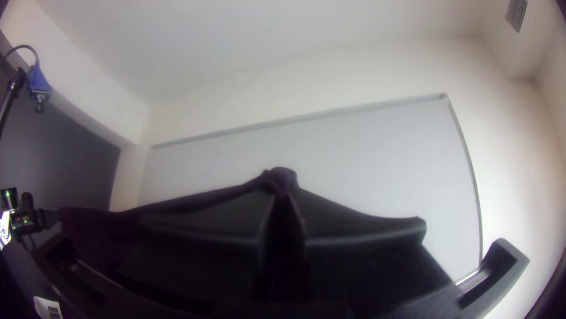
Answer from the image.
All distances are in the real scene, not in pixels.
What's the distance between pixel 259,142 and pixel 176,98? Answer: 0.830 m
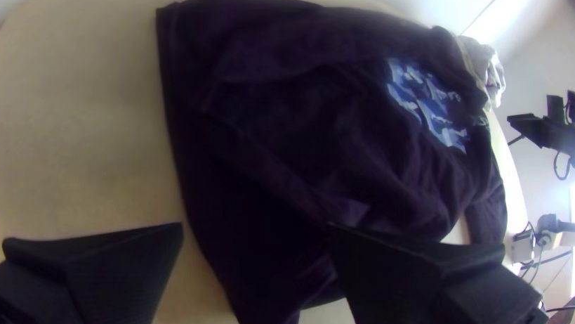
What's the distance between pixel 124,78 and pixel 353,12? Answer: 0.335 m
